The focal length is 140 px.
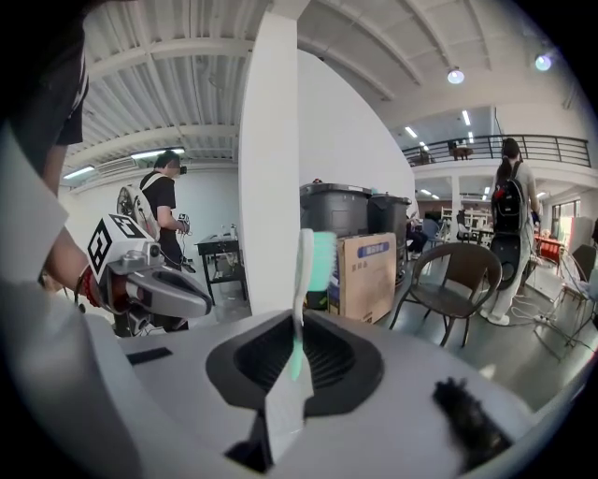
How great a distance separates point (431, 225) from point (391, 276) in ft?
8.703

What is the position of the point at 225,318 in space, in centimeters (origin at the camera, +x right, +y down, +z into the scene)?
(-89.0, 92.6, 141.9)

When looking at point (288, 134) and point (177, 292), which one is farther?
point (288, 134)

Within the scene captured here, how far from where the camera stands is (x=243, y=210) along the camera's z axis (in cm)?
49.7

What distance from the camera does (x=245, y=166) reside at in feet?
1.548

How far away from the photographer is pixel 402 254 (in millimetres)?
1503

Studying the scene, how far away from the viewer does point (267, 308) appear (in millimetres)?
599

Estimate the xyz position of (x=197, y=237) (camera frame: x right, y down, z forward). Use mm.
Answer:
(-2777, -73, 3284)

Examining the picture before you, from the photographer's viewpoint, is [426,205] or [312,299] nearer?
[312,299]

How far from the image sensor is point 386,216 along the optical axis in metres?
1.308

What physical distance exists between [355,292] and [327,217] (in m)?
0.509

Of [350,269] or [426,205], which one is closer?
[350,269]

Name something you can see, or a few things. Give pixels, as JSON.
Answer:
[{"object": "toothbrush", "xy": [303, 281]}]

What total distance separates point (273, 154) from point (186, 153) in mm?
4025

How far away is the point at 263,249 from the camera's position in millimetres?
553

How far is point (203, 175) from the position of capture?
3153 millimetres

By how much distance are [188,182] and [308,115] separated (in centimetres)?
349.5

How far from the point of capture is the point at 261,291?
57.5 centimetres
